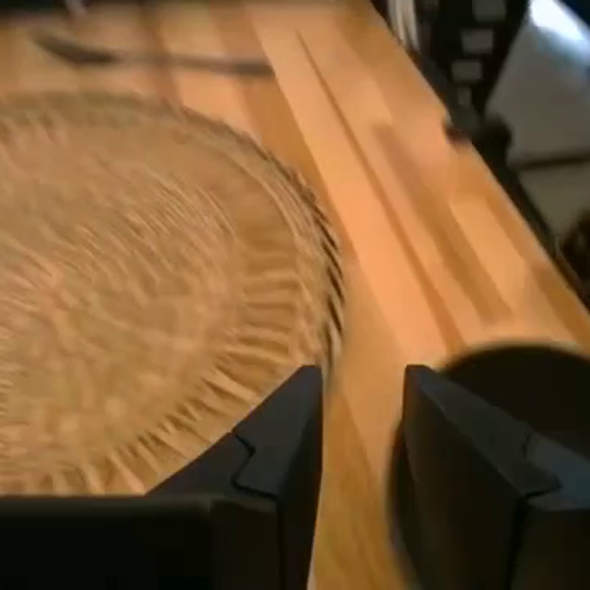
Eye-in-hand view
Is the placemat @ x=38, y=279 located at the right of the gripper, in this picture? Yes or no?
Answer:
No.
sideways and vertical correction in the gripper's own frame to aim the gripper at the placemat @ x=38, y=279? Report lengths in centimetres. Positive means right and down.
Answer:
[-18.7, 4.5]
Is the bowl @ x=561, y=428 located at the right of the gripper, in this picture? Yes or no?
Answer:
Yes.
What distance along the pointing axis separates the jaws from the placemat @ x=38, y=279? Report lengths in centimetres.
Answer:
21.9
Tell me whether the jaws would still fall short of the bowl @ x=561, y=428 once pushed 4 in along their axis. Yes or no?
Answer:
Yes.
